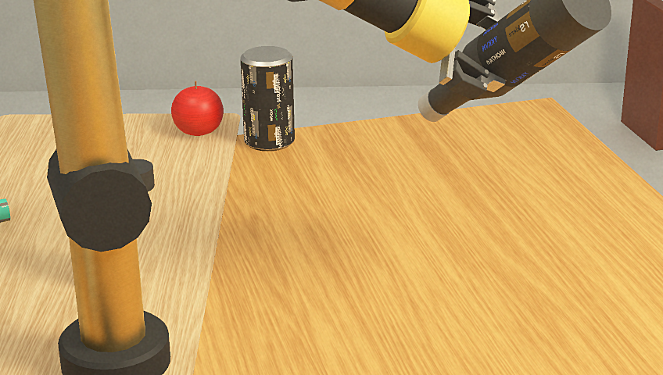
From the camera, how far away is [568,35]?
1.101 metres

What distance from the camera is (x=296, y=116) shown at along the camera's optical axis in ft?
12.533

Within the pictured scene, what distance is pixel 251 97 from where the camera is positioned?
1.593m

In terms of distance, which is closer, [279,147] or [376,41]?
[279,147]

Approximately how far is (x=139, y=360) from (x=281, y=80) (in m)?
0.536

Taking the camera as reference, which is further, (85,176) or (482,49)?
(482,49)

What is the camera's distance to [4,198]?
1452 mm

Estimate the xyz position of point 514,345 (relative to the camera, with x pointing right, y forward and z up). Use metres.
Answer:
(0.177, 1.221, -0.153)

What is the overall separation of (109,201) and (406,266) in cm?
39.8

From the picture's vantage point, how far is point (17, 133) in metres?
1.680

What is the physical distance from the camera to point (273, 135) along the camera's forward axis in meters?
1.610

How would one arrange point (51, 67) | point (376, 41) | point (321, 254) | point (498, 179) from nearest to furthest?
point (51, 67)
point (321, 254)
point (498, 179)
point (376, 41)

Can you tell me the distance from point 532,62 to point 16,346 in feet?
1.842

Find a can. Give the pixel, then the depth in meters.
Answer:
(267, 98), 1.586 meters

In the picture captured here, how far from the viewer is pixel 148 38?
3.950 m

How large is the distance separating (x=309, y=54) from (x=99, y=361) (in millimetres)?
2901

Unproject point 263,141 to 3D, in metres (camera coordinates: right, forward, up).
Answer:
(-0.086, 1.614, 0.058)

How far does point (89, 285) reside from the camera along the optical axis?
1.124m
